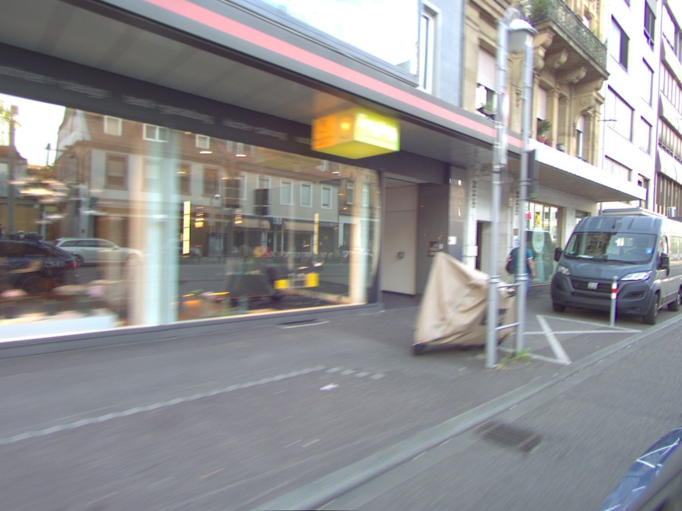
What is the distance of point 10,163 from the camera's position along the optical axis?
371 inches

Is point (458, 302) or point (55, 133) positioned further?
point (55, 133)

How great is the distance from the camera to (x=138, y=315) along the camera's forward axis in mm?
6138

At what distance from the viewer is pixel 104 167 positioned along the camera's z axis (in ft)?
32.5

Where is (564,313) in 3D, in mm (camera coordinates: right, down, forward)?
(5266, 1322, 10462)

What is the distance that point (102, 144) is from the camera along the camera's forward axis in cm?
735

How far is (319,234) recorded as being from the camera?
15.0m

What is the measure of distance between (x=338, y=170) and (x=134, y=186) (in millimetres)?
4866

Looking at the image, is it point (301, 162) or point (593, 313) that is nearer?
point (301, 162)

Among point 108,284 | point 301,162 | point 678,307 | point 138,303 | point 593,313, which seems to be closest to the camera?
point 138,303

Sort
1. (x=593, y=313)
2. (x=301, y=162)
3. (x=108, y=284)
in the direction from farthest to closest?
(x=593, y=313) → (x=301, y=162) → (x=108, y=284)

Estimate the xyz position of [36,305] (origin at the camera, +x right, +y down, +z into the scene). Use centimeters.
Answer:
(-567, 91, 749)

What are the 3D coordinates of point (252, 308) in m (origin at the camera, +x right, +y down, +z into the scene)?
(-1.75, 1.01, 8.25)

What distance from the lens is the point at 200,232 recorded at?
11607 mm

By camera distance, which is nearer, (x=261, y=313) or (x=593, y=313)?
(x=261, y=313)

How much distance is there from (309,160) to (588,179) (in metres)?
10.2

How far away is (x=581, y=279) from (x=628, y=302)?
3.29ft

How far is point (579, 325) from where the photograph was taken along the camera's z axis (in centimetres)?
878

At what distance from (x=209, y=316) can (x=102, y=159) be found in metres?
4.54

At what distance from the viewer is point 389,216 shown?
12.8m

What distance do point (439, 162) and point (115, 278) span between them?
775 centimetres

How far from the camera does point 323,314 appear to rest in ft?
26.4

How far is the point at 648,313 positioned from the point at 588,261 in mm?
1537
